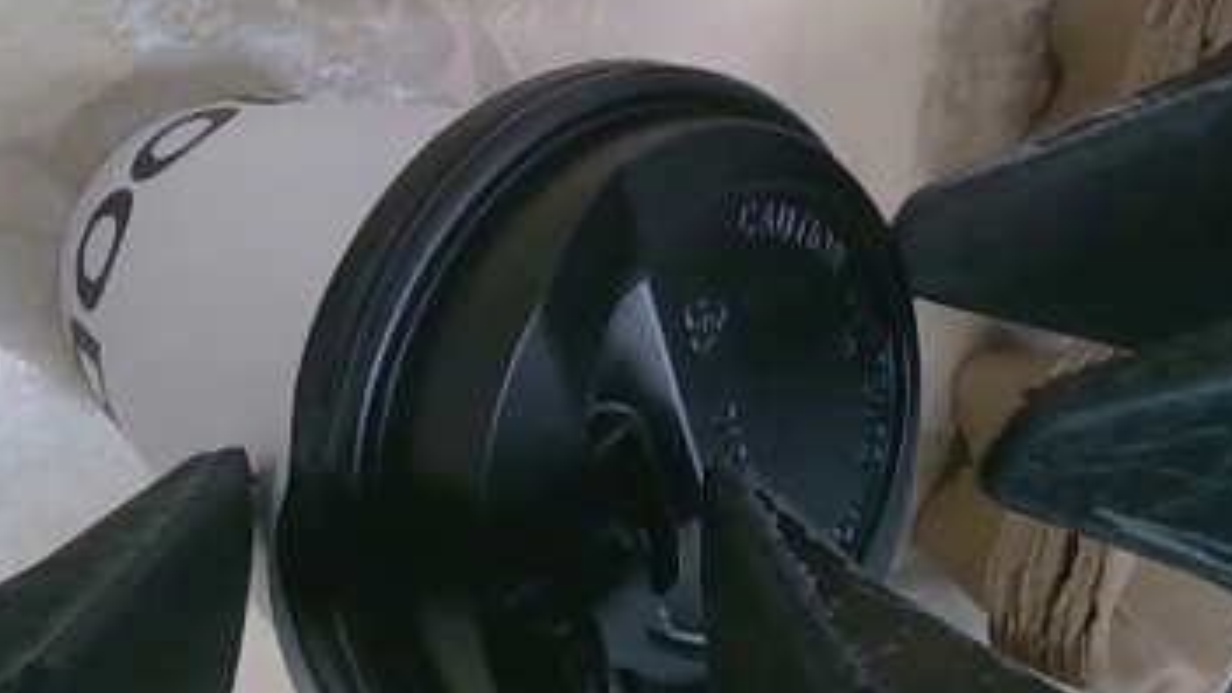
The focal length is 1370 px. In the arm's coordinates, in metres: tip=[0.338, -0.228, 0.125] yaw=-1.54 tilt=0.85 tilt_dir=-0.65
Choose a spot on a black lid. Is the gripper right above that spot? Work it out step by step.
Black lid: at (631, 281)
Spot straight below the gripper: (472, 485)
Offset right in the image ~ 0.013 m
Offset up in the image ~ 0.024 m
Image right, in the arm's axes = (cos(yaw), sin(yaw)) = (cos(-1.54), sin(-1.54)) = (0.031, -1.000)
Image up, in the arm's axes = (-sin(yaw), cos(yaw)) = (1.000, 0.031)
Move = offset right * image right + offset up * image up = 0.013 * (0.031, -1.000) + 0.024 * (1.000, 0.031) = (0.024, -0.012) m
New position = tip + move = (0.338, -0.228) + (0.024, -0.012) = (0.362, -0.240) m
Distance to move = sqrt(0.024**2 + (-0.012)**2) = 0.027 m
Lined up (within 0.02 m)? 0.027 >= 0.02, so no
